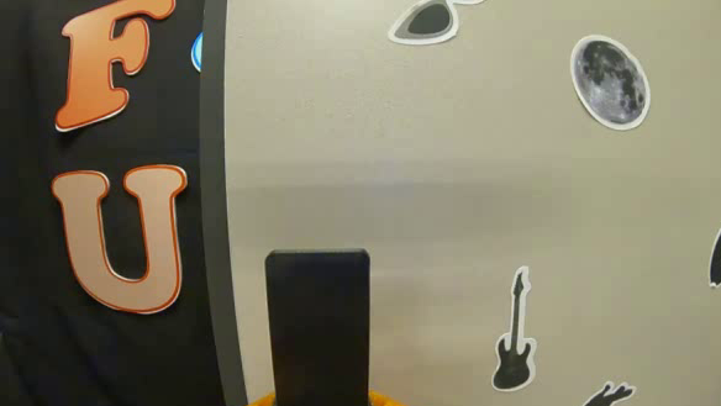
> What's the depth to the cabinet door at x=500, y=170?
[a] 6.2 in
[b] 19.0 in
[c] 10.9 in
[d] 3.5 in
a
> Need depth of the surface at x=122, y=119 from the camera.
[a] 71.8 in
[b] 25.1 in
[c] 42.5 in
b
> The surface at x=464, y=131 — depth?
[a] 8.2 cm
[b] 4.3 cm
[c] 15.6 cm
c
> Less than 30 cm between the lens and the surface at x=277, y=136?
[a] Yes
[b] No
a
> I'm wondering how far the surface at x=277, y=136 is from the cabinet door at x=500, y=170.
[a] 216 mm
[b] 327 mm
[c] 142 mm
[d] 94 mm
d
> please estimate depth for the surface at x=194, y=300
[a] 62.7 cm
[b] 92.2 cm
a
